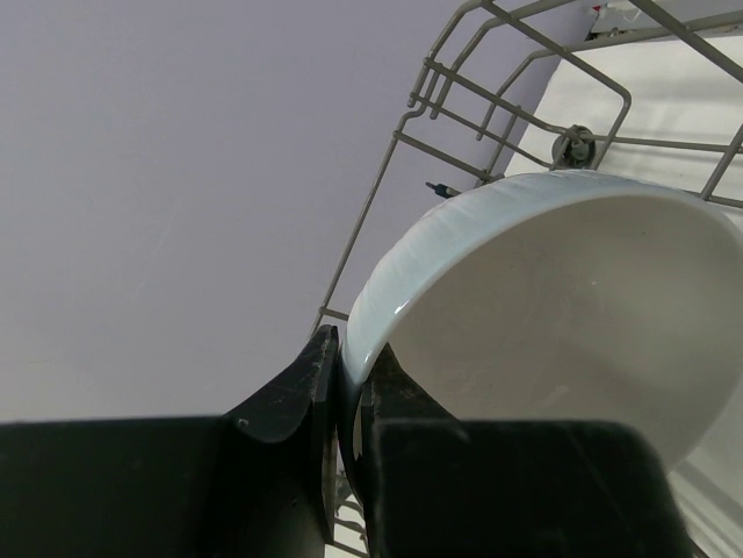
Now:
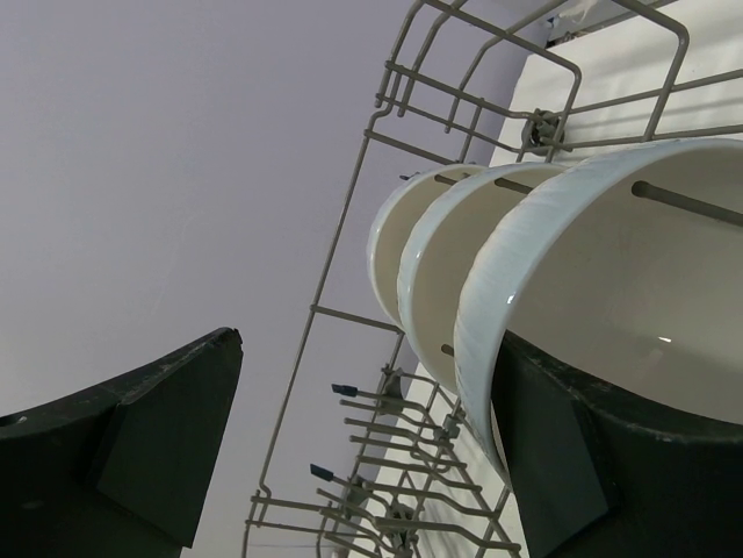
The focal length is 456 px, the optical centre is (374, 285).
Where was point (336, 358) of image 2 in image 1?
hidden
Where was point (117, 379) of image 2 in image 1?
on the gripper
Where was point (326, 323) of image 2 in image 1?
hidden
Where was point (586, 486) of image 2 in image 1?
on the gripper
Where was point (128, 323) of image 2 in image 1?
[116, 296]
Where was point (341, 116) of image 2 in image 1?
[359, 96]
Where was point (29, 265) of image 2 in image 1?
[8, 229]
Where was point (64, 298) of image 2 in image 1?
[47, 266]
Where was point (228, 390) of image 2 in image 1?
on the gripper
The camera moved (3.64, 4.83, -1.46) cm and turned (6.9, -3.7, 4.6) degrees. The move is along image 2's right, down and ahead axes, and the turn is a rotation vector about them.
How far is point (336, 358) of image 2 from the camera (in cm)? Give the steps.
Same point in image 1: hidden, so can't triangulate
Depth by eye ≈ 56.4 cm
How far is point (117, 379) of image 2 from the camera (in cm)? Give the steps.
Same point in image 1: it moves with the camera, so can't triangulate
Depth by eye ≈ 9.8 cm
